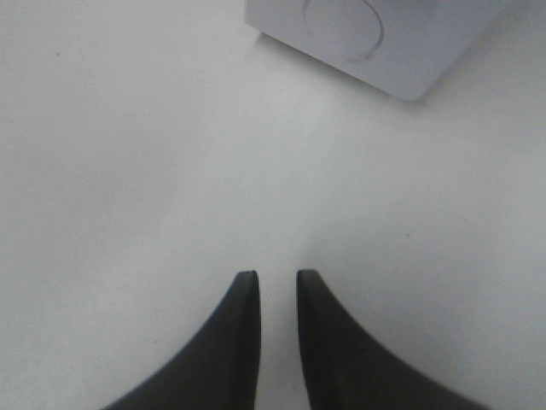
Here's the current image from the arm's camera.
(1) How far away does point <380, 146> sit from the point where this was shot?
Solution: Around 21.9 centimeters.
(2) hey which is further back, point <422, 204> or point <67, 384>
Solution: Looks like point <422, 204>.
(3) Estimate depth: point <177, 233>.
Solution: The camera is 19.5 centimeters from point <177, 233>.
(4) Is the camera more than 9.8 centimeters away from point <432, 305>?
Solution: yep
(5) Determine the distance from point <380, 146> to point <422, 204>.
Solution: I'd say 3.6 centimeters.
(6) In this picture, how far from the camera is point <222, 208>?
Solution: About 20.1 centimeters.
